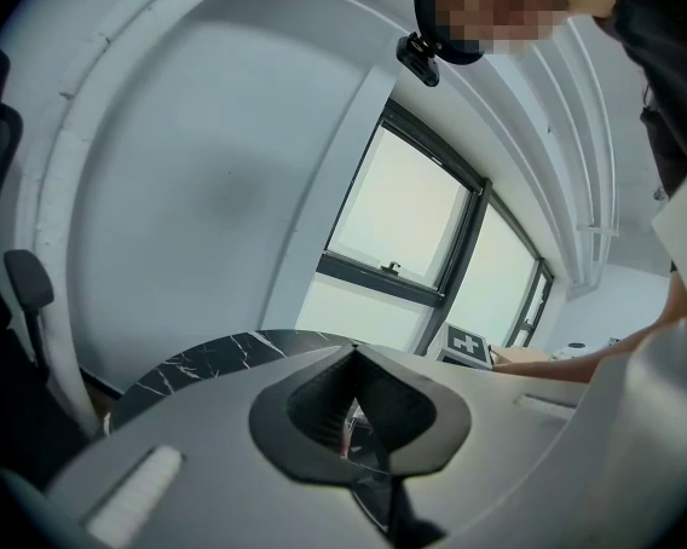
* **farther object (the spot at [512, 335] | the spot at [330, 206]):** spot at [512, 335]
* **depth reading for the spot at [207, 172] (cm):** 36.2
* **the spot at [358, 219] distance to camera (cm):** 87.9
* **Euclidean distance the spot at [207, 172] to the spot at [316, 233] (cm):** 33.2
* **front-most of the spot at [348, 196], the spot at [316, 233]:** spot at [316, 233]
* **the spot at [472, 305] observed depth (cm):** 131.0
